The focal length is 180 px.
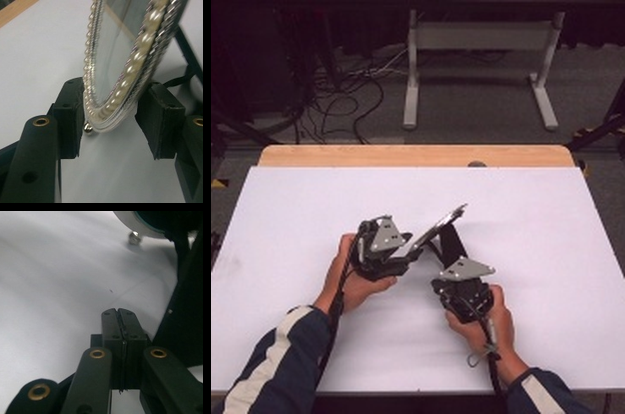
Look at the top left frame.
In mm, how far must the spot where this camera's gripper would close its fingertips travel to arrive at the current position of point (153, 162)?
75

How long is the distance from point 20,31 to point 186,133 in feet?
0.97

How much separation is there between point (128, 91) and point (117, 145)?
85 mm

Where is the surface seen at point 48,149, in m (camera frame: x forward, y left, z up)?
(0.062, 0.018, -0.016)

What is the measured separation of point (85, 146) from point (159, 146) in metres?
0.09

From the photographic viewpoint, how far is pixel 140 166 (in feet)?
0.48

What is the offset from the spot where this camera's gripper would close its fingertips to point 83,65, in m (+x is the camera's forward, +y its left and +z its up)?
(0.116, 0.026, 0.039)

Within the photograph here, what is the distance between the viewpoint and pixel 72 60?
23.1 centimetres

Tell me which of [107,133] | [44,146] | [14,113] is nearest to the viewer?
[44,146]

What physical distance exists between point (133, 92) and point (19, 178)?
0.186 ft

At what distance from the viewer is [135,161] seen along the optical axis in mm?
148

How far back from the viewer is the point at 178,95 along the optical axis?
17.9cm

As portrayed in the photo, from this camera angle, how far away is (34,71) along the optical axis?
229 mm

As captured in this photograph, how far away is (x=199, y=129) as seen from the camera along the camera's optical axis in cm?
7.2

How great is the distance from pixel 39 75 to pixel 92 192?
148mm

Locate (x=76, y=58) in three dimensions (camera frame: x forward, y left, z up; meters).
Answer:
(0.232, 0.032, 0.054)

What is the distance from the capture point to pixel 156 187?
0.14 metres

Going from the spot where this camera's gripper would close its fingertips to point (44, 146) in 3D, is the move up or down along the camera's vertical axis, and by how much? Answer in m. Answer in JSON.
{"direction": "down", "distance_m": 0.020}

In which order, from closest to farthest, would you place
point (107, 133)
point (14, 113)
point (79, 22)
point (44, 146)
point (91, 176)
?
point (44, 146)
point (91, 176)
point (107, 133)
point (14, 113)
point (79, 22)

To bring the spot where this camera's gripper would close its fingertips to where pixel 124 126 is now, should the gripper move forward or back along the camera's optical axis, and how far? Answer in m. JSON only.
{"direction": "forward", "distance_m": 0.060}

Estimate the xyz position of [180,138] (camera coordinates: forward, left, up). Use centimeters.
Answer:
(7.9, -3.4, -1.6)

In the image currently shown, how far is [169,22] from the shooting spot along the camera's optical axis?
0.07m

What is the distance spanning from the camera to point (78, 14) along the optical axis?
0.30 m

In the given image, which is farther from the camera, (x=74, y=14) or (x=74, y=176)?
(x=74, y=14)

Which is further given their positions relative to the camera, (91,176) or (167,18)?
(91,176)

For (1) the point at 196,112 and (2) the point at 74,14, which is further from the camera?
(2) the point at 74,14

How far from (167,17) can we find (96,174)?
0.404 feet
